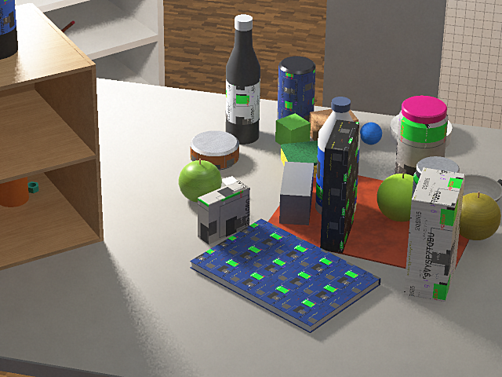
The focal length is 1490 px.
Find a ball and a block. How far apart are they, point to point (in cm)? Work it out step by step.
Ball: at (371, 133), depth ≈ 261.0 cm
Block: at (296, 193), depth ≈ 238.2 cm
Gap in the image plane ≈ 17.4 cm
Depth gap = 261.0 − 238.2 = 22.8 cm
Total distance = √(gap in the image plane² + depth gap²) = √(17.4² + 22.8²) = 28.7 cm
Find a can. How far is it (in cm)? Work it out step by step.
Location: (296, 87)
Edge pixels: (295, 112), (297, 57)
Span in pixels = √((297 − 295)² + (112 − 57)²) = 55 px
Actual span ≈ 9.9 cm
Distance = focal length × actual span / span in pixels = 1490 × 9.9 / 55 = 268.2 cm
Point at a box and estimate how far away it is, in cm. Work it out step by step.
Location: (223, 212)
Edge pixels: (198, 223), (250, 201)
Span in pixels = √((250 − 198)² + (223 − 201)²) = 56 px
Actual span ≈ 9.2 cm
Distance = focal length × actual span / span in pixels = 1490 × 9.2 / 56 = 244.8 cm
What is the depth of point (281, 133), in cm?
261.5
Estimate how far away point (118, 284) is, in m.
2.263
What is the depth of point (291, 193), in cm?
238.2
